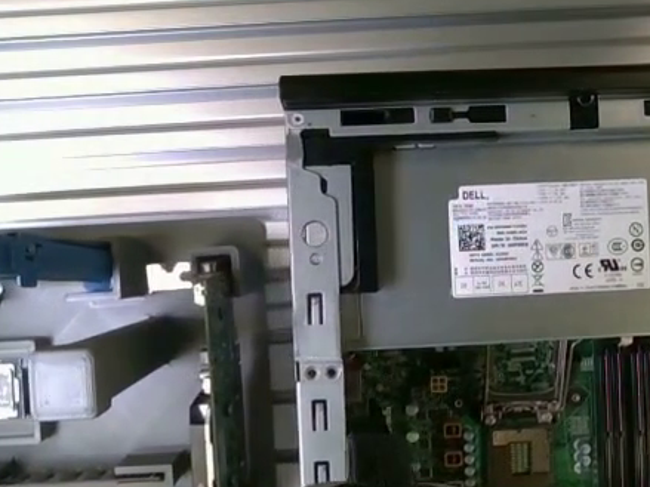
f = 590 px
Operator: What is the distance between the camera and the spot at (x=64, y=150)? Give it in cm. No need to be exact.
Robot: 38 cm
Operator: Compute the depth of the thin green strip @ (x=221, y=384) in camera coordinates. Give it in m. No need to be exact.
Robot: 0.31 m
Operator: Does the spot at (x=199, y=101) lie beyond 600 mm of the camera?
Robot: nope
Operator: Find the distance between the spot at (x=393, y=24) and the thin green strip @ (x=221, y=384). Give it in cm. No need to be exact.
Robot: 25 cm
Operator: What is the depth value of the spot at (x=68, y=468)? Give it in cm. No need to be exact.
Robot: 37 cm
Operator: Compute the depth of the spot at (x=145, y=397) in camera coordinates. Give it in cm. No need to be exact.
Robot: 37 cm
